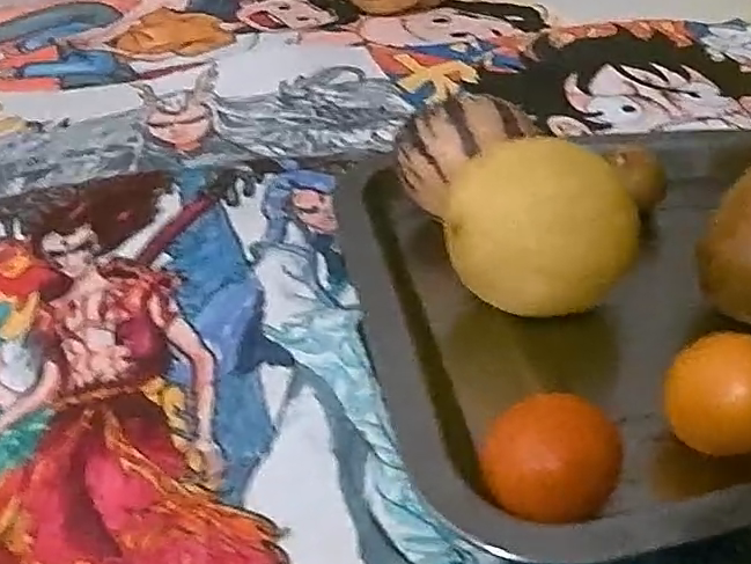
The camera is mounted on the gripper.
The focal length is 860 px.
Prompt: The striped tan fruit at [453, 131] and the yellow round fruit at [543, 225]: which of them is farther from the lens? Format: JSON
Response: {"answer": "striped tan fruit"}

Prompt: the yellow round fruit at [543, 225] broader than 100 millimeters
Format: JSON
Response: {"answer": false}

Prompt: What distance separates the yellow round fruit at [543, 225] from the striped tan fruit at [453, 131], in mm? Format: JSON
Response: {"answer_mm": 61}

